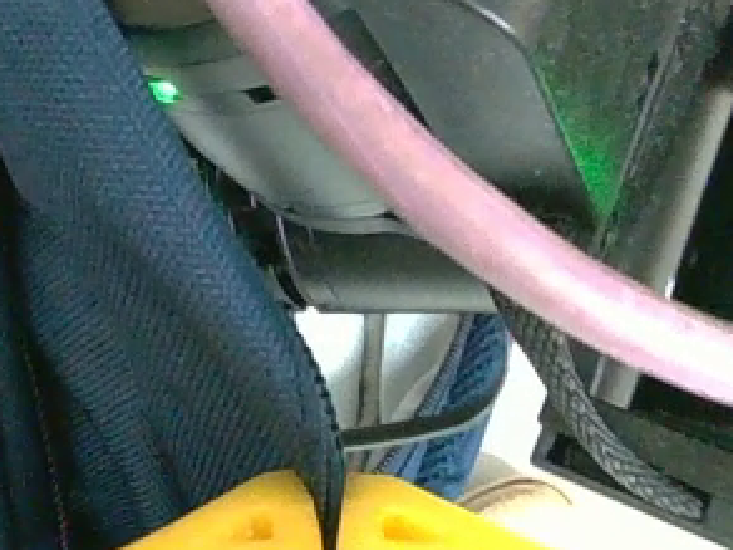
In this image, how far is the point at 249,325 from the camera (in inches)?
3.59

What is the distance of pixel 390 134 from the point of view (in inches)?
3.18

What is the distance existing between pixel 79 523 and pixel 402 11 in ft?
0.24

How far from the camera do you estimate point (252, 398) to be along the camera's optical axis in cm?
9.5

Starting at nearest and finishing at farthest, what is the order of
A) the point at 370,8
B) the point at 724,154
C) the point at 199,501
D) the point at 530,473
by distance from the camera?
the point at 370,8
the point at 199,501
the point at 724,154
the point at 530,473

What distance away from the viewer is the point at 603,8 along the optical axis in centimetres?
10.0

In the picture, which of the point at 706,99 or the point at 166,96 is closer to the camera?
the point at 166,96

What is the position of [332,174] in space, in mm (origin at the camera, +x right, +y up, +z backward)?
(-4, 12, -112)

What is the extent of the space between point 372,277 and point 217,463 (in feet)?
0.22

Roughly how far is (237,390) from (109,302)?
18 millimetres

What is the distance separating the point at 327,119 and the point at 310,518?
0.03 meters

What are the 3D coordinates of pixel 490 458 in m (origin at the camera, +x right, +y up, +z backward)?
(0.042, -0.061, -0.344)

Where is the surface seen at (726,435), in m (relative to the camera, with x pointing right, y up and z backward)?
(0.048, -0.021, -0.135)

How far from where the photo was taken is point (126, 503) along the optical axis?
11.5cm

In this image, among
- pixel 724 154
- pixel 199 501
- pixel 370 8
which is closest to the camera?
pixel 370 8

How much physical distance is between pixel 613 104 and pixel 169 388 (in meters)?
0.06

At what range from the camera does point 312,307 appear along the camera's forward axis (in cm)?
18.2

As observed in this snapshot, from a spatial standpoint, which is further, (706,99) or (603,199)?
(706,99)

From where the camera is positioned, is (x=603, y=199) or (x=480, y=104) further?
(x=603, y=199)

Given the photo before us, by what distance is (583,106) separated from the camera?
103 millimetres

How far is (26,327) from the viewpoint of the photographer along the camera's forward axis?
0.11 metres

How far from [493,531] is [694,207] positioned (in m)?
0.09

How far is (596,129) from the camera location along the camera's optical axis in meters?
0.11
